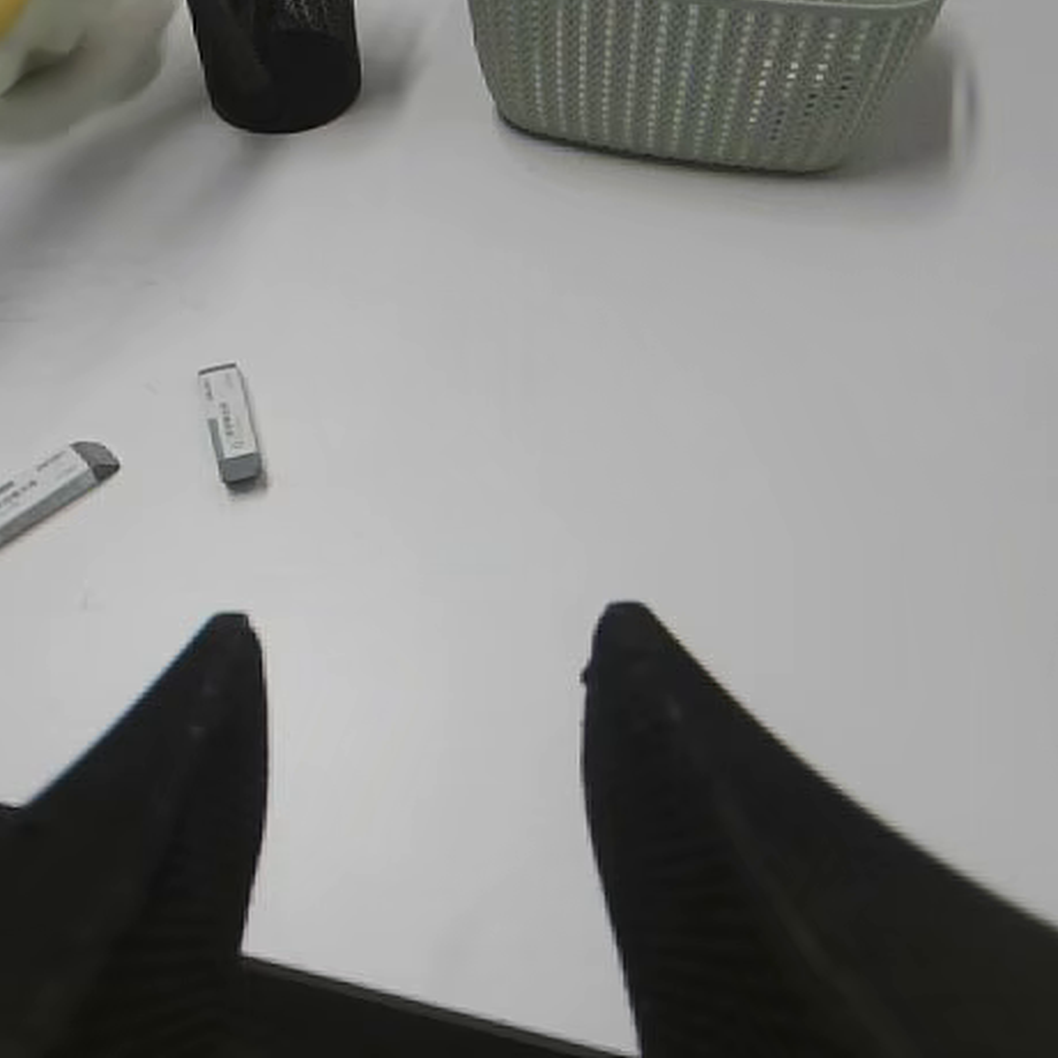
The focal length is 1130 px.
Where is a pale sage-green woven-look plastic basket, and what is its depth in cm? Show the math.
Position in the image: (725, 58)
Edge pixels: (481, 63), (902, 63)
Apparent size = 902 − 481 = 421 px
True size ≈ 16.8 cm
Distance from the camera = focal length × true size / apparent size = 1130 × 16.8 / 421 = 45.1 cm
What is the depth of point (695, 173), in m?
0.489
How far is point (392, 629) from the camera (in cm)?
35.8
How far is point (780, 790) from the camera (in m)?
0.084
